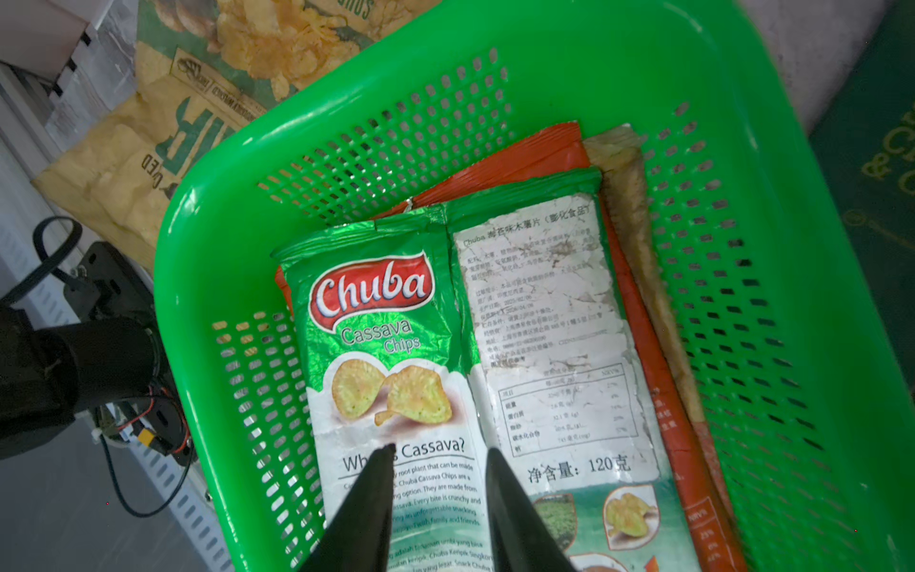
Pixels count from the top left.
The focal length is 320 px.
- What lateral and vertical jog brings the TCP onto the line toward the green basket seen at (491, 70)?
- 0.021 m to the right, then 0.103 m up.
- If we only count the gripper's forward direction, how far is the green basket seen at (491, 70) from the fingertips?
- Approximately 0.103 m.
